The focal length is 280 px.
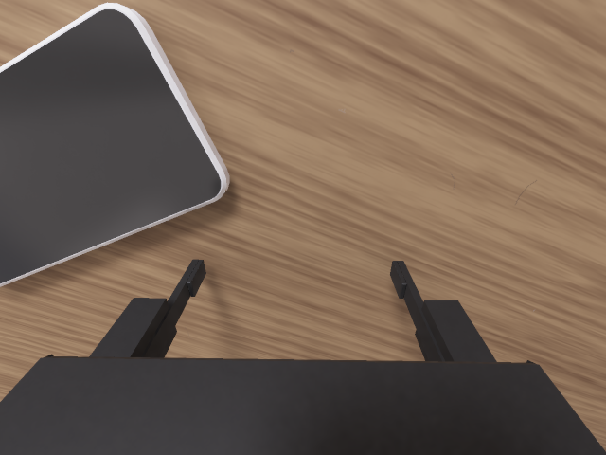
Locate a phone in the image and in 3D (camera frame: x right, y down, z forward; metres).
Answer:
(96,142), at (-0.085, -0.035, 0.116)

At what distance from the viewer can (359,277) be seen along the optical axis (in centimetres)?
15.3

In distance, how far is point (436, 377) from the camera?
6.7cm

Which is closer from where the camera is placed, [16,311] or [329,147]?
[329,147]

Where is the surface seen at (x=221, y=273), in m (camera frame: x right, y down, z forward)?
(-0.045, 0.025, 0.155)

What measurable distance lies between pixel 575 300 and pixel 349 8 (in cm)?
18.5

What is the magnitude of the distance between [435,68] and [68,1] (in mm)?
135

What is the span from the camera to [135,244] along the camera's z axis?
14.8 centimetres

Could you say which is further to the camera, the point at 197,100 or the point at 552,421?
the point at 197,100

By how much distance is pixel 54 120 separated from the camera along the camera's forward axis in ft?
0.37

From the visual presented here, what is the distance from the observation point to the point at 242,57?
107 mm

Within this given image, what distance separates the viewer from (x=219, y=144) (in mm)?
123

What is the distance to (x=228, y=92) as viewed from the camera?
0.11 m

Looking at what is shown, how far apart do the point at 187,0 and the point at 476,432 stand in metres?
0.15

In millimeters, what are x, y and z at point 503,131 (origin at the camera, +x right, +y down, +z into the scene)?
(82, -39, 116)

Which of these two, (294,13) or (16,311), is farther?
(16,311)

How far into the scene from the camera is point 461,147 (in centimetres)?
12.0

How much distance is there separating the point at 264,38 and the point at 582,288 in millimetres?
198
